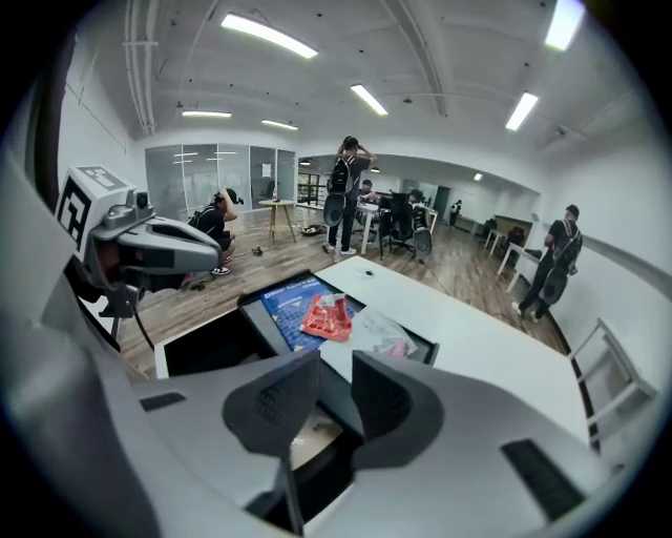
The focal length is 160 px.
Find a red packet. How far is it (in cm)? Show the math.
Location: (328, 316)
Opposite edges: (303, 317), (351, 317)
Apparent span = 351 - 303 = 48 px
True span ≈ 5.7 cm
Distance from the camera = focal length × true span / apparent span = 160 × 5.7 / 48 = 19.0 cm
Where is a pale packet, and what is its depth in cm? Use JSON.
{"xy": [380, 335], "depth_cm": 17.3}
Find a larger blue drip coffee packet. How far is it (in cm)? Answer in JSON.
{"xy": [285, 306], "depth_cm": 20.2}
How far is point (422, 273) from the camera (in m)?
2.148
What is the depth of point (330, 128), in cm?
407.0
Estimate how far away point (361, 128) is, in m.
3.659
